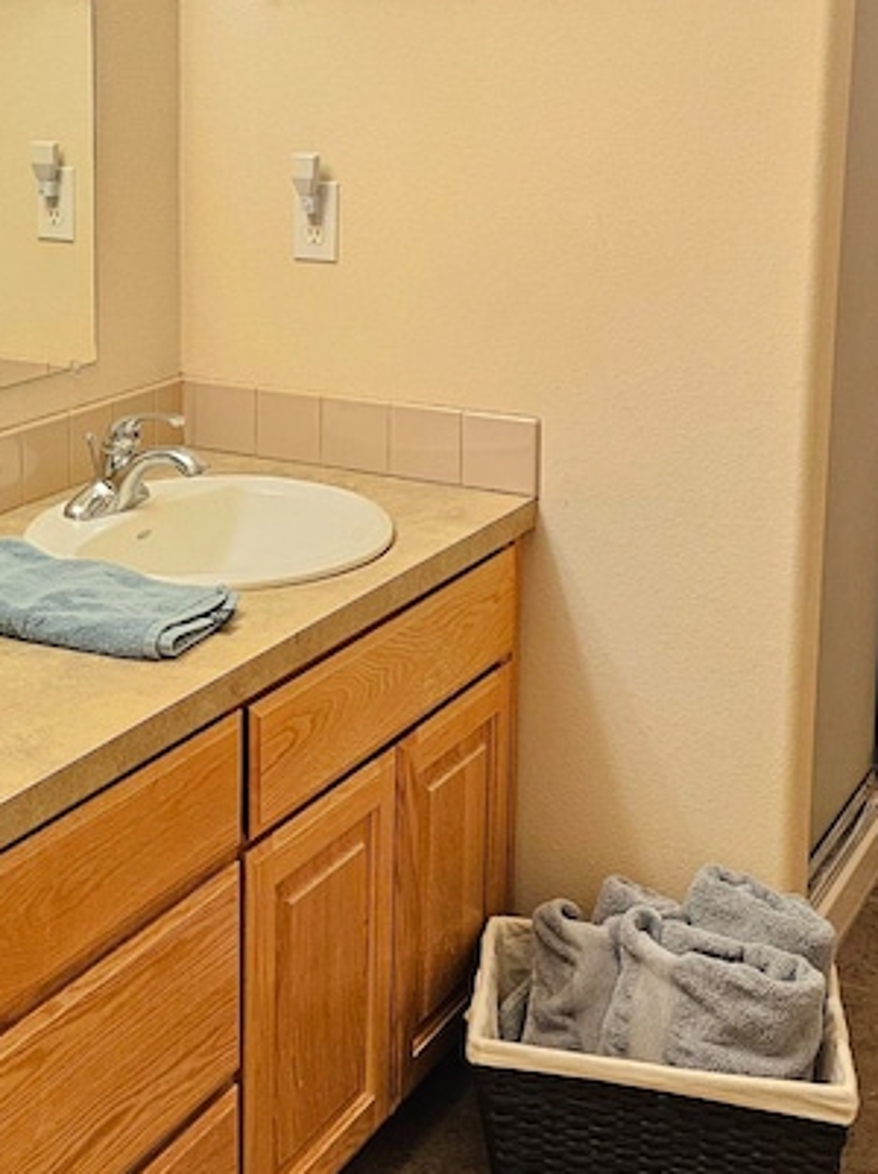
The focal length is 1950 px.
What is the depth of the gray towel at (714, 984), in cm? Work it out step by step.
Opposite edges: (615, 981), (825, 1013)
Physical span ≈ 24.5 cm
Span in the image = √((825 − 615)² + (1013 − 981)²) = 212 px
Depth = focal length × physical span ÷ span in the image = 1950 × 24.5 ÷ 212 = 225.4 cm
